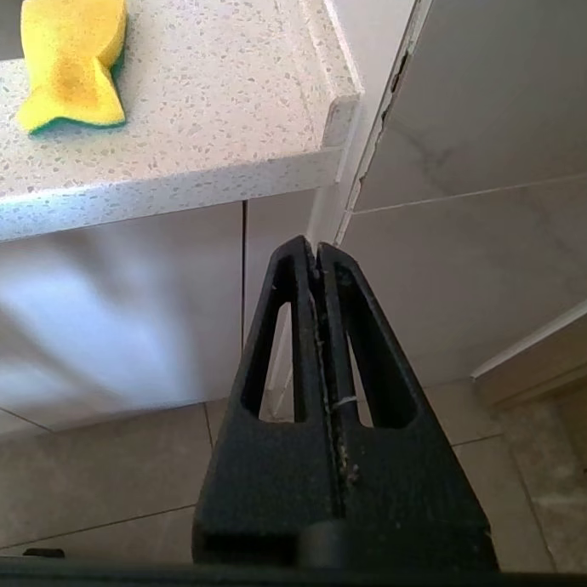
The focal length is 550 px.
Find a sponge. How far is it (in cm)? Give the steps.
Position in the image: (71, 59)
Edges: (23, 60), (120, 63)
Size in the image = √((120 − 23)² + (63 − 60)²) = 97 px
Actual size ≈ 5.5 cm
Depth = focal length × actual size ÷ size in the image = 550 × 5.5 ÷ 97 = 31.2 cm
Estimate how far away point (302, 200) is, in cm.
40.9
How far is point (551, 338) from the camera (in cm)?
90.3
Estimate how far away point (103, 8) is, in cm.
33.6
